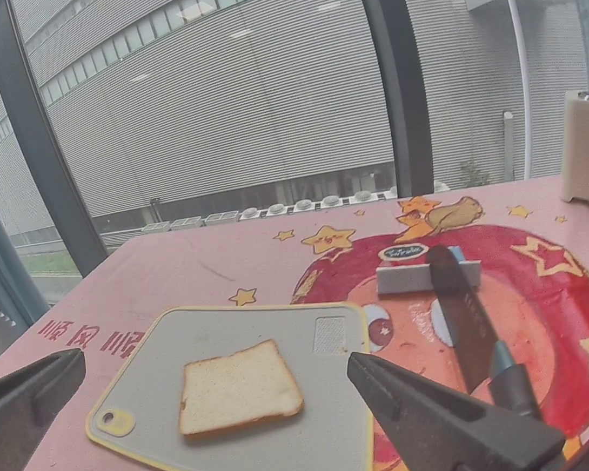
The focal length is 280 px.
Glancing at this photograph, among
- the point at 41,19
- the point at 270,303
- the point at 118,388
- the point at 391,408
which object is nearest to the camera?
the point at 391,408

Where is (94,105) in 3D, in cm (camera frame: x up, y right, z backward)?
(53.3, -77.8, -86.1)

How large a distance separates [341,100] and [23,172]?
160.5cm

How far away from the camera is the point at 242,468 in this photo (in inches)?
6.63

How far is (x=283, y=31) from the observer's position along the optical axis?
28.12 inches

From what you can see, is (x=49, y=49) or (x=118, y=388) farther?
(x=49, y=49)

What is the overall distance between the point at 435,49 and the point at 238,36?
1.869ft

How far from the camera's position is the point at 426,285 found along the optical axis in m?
0.298

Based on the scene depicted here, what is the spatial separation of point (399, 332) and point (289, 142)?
74.9 centimetres

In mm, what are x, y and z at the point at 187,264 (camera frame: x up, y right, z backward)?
(-50, -177, -445)

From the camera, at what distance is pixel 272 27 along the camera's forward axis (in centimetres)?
71.0

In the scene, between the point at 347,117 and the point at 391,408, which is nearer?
the point at 391,408

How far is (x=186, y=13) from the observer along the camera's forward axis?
2.255 ft

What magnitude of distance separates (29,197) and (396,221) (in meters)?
1.771

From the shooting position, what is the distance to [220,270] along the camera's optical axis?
413 mm

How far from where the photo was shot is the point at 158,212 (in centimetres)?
108.7

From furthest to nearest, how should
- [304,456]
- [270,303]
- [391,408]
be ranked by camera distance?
[270,303] → [304,456] → [391,408]

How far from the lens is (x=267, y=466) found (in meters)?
0.169

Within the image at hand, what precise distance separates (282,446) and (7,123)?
1.730 metres

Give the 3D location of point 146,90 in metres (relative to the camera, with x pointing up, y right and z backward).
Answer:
(0.526, -0.508, -0.825)

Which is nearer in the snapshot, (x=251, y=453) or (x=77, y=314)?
(x=251, y=453)

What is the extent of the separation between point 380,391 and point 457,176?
0.910 metres

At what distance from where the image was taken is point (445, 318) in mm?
263
